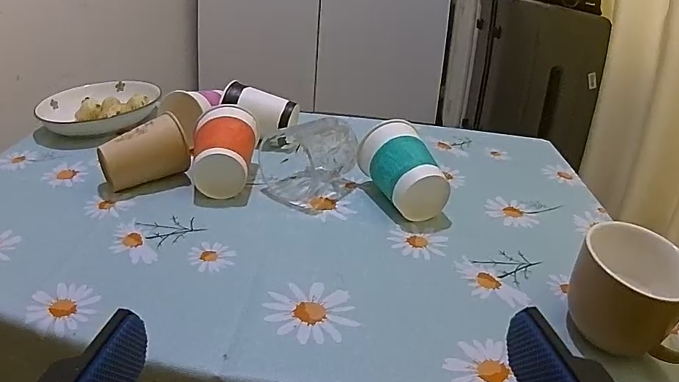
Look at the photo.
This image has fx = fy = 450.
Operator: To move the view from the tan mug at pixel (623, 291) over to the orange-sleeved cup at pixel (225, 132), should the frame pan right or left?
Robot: left
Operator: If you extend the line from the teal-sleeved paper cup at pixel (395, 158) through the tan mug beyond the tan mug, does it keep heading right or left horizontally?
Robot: right
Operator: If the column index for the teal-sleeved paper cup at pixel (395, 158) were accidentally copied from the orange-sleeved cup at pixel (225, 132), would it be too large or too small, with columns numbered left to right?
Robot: too small
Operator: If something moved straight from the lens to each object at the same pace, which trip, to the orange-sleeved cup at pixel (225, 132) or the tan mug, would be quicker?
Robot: the tan mug
